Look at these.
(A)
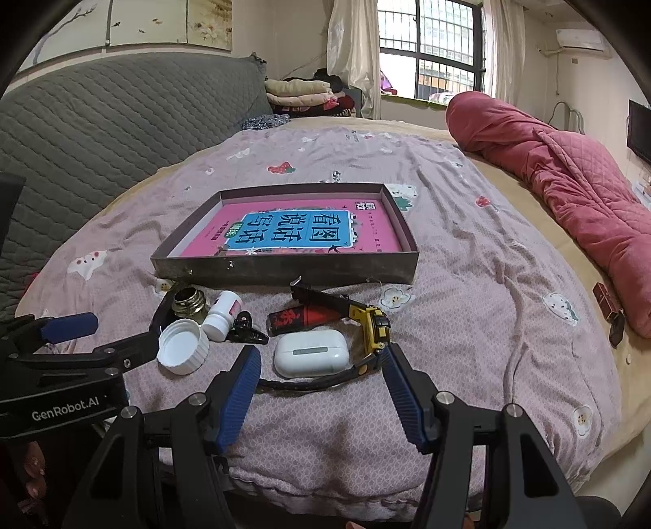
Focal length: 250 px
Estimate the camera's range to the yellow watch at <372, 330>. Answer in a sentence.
It's 18.2 centimetres away.

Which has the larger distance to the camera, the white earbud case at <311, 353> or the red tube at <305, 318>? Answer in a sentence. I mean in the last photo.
I think the red tube.

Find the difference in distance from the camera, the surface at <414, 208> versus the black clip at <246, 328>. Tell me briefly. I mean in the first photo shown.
Roughly 19.1 centimetres farther from the camera.

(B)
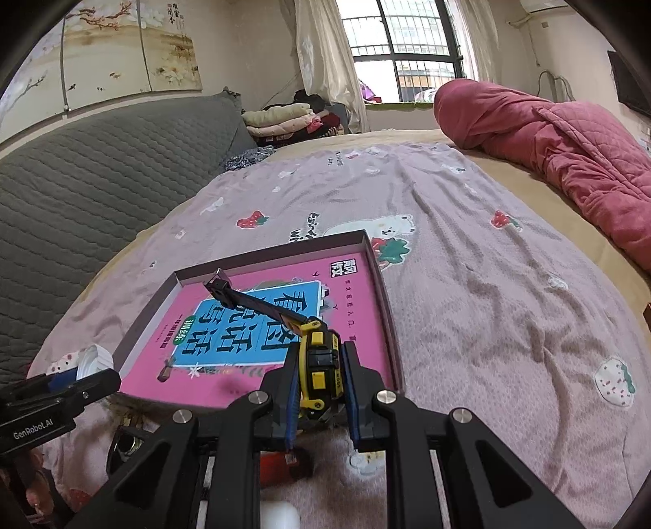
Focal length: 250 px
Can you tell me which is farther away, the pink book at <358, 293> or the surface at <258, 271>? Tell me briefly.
Probably the surface at <258, 271>.

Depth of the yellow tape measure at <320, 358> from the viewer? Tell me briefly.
About 9.5 centimetres from the camera.

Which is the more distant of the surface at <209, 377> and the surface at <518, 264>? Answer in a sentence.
It would be the surface at <518, 264>.

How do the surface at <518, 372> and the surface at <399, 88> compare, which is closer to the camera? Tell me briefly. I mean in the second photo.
The surface at <518, 372>.

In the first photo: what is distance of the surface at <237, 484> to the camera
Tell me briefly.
13.6 centimetres.

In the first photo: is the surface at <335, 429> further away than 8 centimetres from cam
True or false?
true

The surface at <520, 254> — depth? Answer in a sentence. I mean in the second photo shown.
That's 25.0 centimetres.

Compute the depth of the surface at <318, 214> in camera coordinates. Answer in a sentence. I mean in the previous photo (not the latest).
I'd estimate 37.1 centimetres.

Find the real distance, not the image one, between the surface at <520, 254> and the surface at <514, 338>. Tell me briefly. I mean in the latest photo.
Around 14.7 centimetres.

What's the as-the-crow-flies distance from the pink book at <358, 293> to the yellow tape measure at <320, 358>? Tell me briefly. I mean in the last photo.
Roughly 16.7 centimetres.

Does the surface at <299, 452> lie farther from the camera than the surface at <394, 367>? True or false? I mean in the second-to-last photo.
true

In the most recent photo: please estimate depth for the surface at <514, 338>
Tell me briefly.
Approximately 17.1 centimetres.

